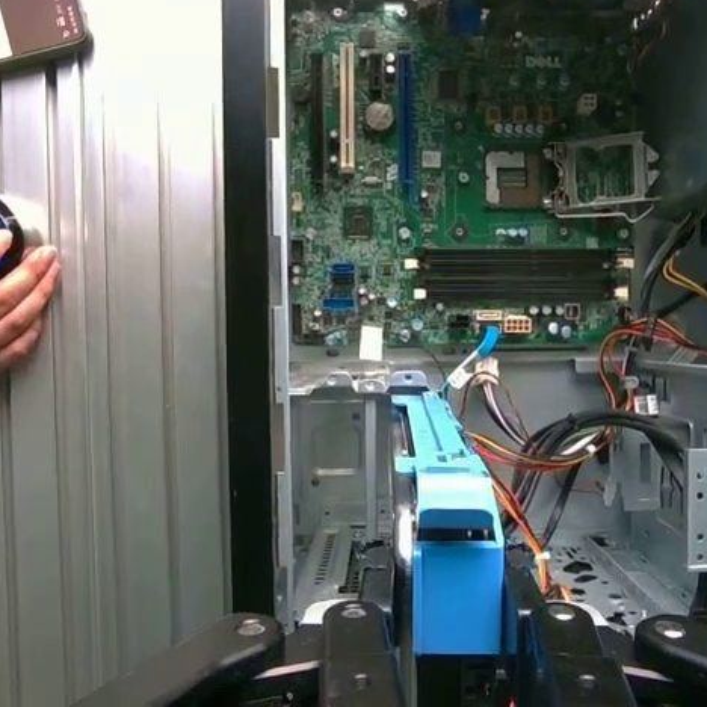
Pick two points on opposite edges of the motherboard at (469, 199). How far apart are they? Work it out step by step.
True size ≈ 23.0 cm
Opposite edges: (469, 343), (471, 15)
Apparent size = sqrt((471 - 469)^2 + (343 - 15)^2) = 328 px
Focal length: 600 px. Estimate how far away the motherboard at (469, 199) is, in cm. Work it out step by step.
Depth = focal length * true size / apparent size = 600 * 23.0 / 328 = 42.1 cm
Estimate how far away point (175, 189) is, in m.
0.43
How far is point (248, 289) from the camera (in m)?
0.26
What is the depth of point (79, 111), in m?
0.43
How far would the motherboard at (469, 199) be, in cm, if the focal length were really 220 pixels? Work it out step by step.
Depth = focal length * true size / apparent size = 220 * 23.0 / 328 = 15.4 cm
